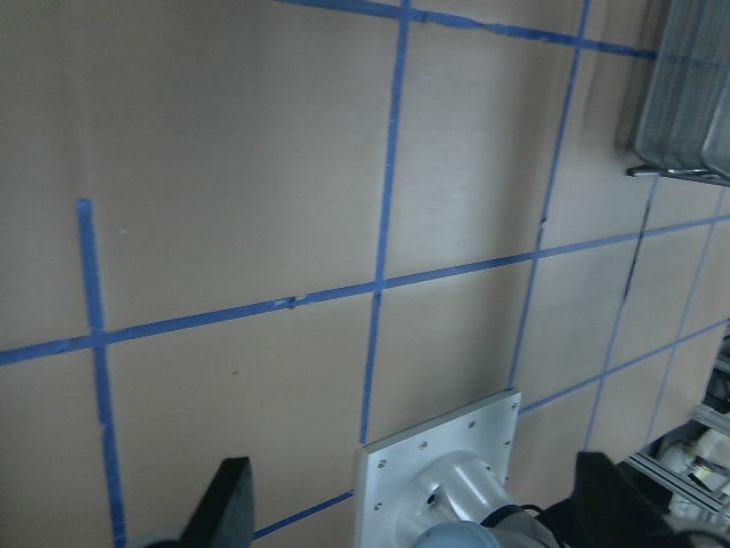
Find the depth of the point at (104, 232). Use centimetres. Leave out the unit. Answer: 35.6
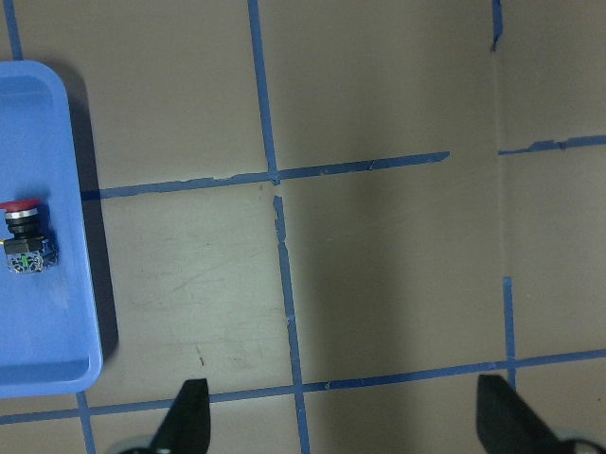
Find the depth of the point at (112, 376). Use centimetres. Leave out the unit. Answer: 47.5
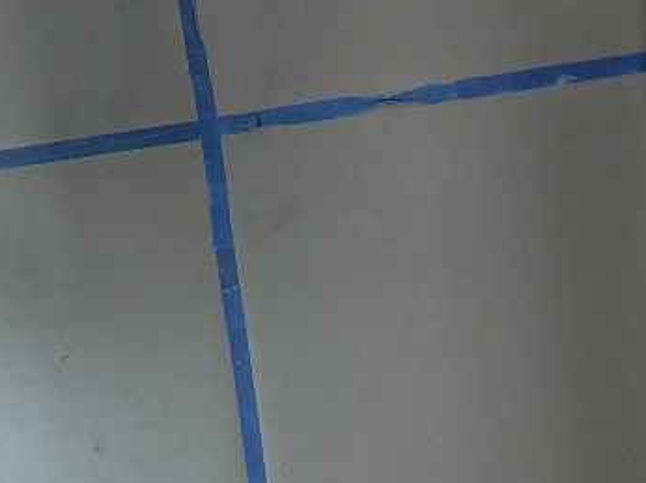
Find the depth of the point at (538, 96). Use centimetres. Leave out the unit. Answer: 43.9
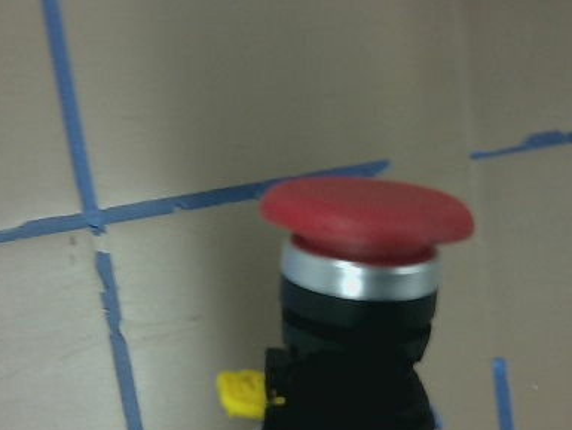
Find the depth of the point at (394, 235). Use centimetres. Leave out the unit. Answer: 13.7
